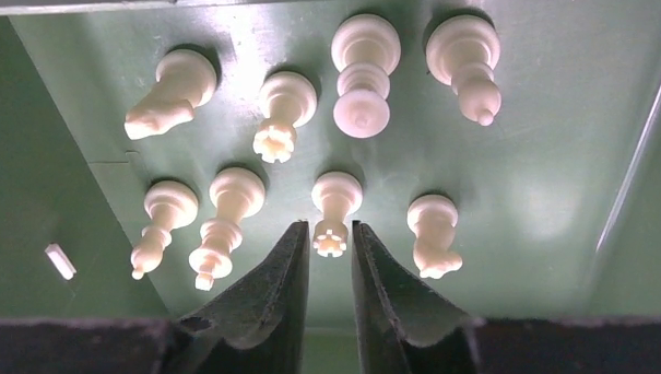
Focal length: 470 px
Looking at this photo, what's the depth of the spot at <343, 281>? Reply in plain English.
I'd estimate 8.1 in.
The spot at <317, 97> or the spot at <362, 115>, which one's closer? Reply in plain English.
It looks like the spot at <362, 115> is nearer.
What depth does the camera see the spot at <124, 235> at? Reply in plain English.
That's 7.8 in.
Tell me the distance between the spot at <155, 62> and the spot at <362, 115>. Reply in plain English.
I'd say 3.0 in.
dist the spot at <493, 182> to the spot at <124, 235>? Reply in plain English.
Roughly 5.8 in in a straight line.
